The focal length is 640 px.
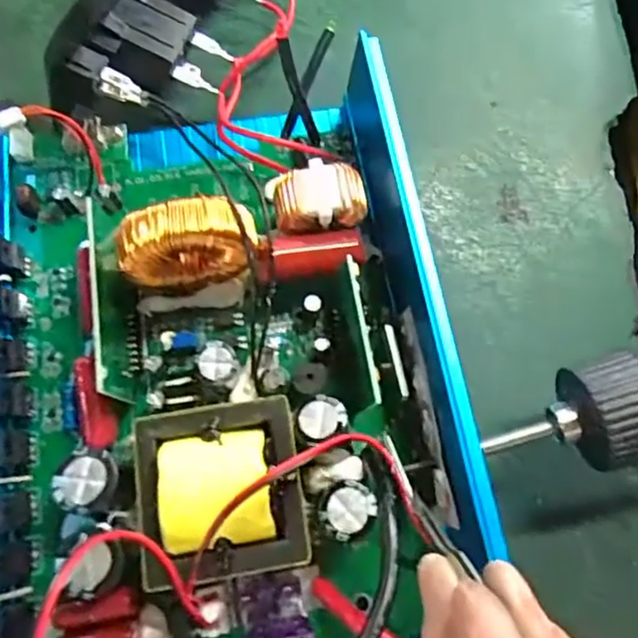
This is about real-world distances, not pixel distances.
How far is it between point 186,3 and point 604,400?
219 millimetres

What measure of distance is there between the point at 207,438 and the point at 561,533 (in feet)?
0.419

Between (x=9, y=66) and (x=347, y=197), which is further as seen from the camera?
(x=9, y=66)

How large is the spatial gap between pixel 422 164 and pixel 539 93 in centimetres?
6.6

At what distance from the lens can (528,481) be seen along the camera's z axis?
228mm

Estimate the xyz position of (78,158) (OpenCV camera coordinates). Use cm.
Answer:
(-8.8, -5.9, 22.9)

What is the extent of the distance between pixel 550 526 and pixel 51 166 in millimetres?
217

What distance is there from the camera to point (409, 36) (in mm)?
277

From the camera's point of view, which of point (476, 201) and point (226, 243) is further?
point (476, 201)

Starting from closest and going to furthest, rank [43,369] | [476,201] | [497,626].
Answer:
1. [497,626]
2. [43,369]
3. [476,201]

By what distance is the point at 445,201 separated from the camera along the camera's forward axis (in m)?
0.256

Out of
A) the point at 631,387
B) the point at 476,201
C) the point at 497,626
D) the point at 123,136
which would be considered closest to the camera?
the point at 497,626

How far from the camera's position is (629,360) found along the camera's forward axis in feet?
0.638

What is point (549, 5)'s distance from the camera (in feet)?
0.931

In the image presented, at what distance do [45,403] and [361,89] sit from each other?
6.08 inches

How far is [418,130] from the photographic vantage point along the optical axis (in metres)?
0.261

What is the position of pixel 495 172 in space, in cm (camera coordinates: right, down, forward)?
(7.2, -6.1, 25.9)

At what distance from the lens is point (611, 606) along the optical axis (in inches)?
8.64

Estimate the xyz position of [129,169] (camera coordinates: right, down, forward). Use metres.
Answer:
(-0.070, -0.055, 0.230)

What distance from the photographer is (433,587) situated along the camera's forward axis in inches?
6.26

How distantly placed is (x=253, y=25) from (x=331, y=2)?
0.124 ft

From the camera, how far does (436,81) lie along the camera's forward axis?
272 millimetres
